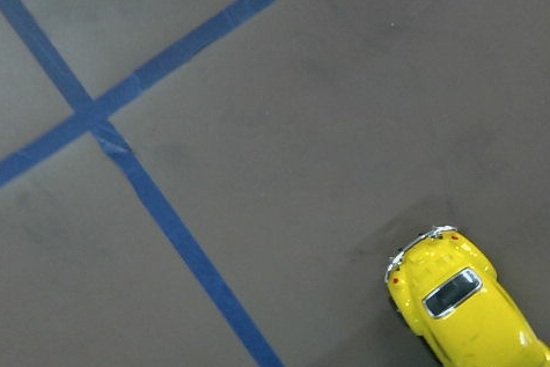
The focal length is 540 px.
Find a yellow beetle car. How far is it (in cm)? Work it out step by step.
Location: (448, 295)
Edges: (439, 360), (515, 306)
Size in pixels = √((515 − 439)² + (360 − 306)²) = 93 px
Real size ≈ 4.2 cm
Distance from the camera = focal length × real size / size in pixels = 540 × 4.2 / 93 = 24.4 cm
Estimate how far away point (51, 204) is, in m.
0.249
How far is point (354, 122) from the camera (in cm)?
25.5
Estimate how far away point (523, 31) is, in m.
0.257
